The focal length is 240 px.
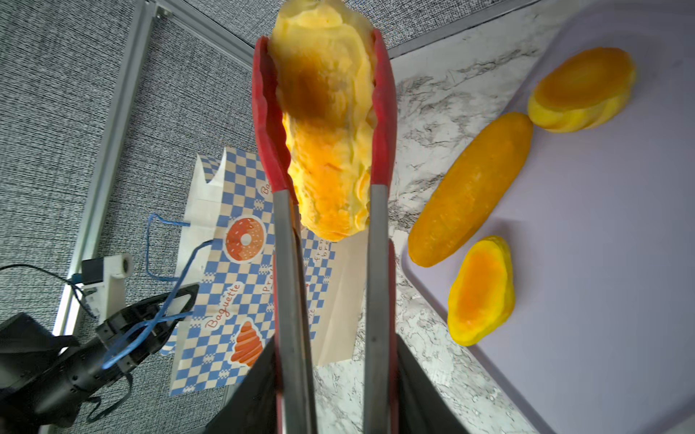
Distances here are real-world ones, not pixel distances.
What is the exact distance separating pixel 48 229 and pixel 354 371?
2.148 ft

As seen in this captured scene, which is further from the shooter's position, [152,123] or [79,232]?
[152,123]

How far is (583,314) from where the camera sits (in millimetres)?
239

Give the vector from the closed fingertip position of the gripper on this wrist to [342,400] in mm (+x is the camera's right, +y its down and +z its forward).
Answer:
(10, 270, 338)

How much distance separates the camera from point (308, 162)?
111 mm

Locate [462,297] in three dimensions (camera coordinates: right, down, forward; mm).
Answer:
(147, 97, 284)

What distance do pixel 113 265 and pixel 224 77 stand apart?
1.742 ft

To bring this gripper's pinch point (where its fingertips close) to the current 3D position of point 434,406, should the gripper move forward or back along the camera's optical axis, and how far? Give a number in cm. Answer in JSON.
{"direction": "back", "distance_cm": 3.4}

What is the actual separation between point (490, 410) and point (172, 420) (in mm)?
818

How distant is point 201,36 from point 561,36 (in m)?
0.723

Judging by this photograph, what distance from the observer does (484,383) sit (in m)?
0.290

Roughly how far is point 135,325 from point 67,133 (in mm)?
440

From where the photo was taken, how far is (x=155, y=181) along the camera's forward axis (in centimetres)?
59.3

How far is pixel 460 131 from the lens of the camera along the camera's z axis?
0.367 metres

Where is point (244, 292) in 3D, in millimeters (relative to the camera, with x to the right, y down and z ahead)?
(-108, 91, 284)

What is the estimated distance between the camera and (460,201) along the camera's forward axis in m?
0.296

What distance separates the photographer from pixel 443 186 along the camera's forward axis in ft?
1.026

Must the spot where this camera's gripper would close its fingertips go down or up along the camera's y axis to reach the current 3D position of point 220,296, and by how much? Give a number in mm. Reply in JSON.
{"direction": "down", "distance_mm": 41}

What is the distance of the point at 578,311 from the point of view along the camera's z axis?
0.794 ft

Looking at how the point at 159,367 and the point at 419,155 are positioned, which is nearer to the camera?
the point at 419,155

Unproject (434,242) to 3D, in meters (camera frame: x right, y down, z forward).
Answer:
(0.125, 0.041, 0.313)

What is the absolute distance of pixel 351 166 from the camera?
0.109 m

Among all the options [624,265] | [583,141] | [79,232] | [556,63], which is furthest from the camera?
[79,232]

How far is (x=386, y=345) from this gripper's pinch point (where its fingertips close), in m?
0.033

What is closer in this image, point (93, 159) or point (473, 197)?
point (473, 197)

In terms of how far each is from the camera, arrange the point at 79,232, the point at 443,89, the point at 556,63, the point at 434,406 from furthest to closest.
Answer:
the point at 79,232, the point at 443,89, the point at 556,63, the point at 434,406

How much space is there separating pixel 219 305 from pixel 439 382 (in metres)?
0.298
